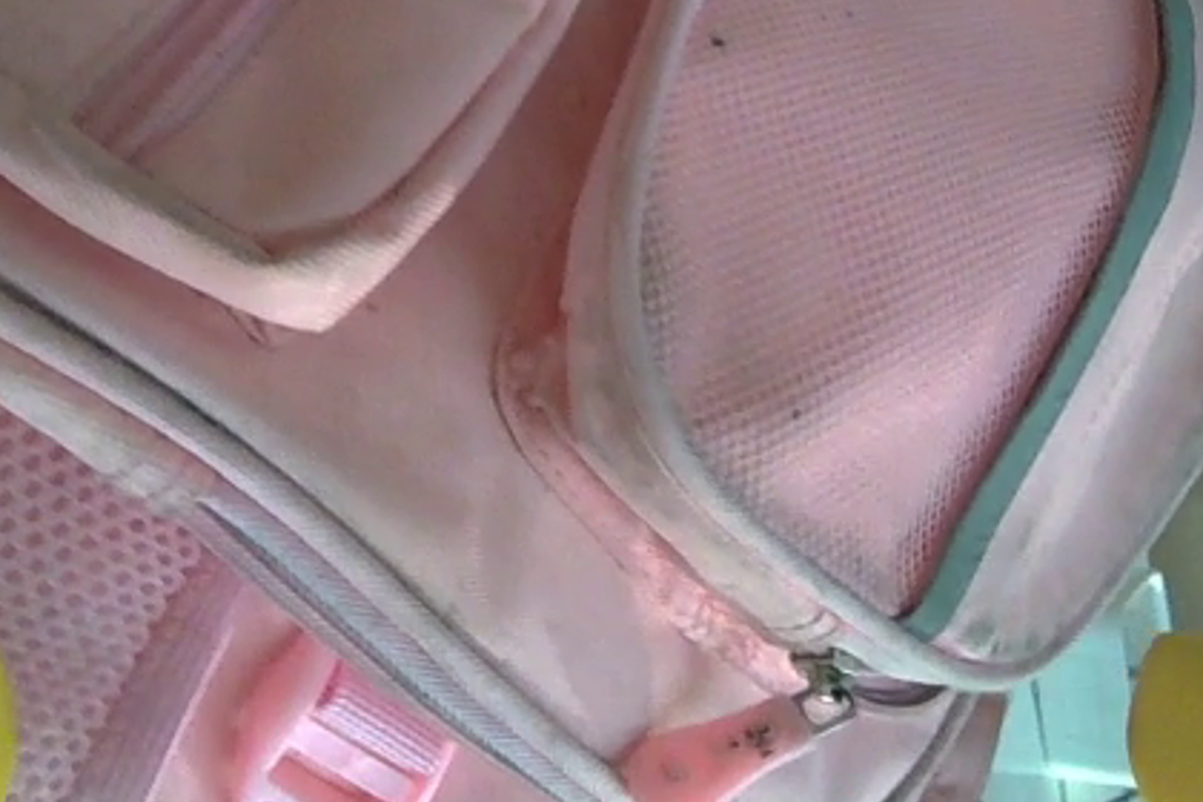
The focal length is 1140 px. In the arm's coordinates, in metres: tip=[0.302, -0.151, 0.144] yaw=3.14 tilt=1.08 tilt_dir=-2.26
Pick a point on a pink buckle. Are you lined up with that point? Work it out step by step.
Pink buckle: at (305, 786)
Going straight down, the gripper lands at: (84, 658)
Gap right in the image ≈ 0.037 m
Gap up in the image ≈ -0.019 m
Image right, in the arm's axes = (cos(yaw), sin(yaw)) = (cos(3.14), sin(3.14)) = (-1.000, 0.002)
Image up, in the arm's axes = (-sin(yaw), cos(yaw)) = (-0.002, -1.000)
Move = gap right · image right + gap up · image up = 0.037 · (-1.000, 0.002) + (-0.019) · (-0.002, -1.000) = (-0.037, 0.019) m
Target = tip + move = (0.302, -0.151) + (-0.037, 0.019) = (0.265, -0.132) m
Length of the move = √((-0.037)² + 0.019²) = 0.042 m
Lined up (within 0.02 m)? 0.042 ≥ 0.02, so no
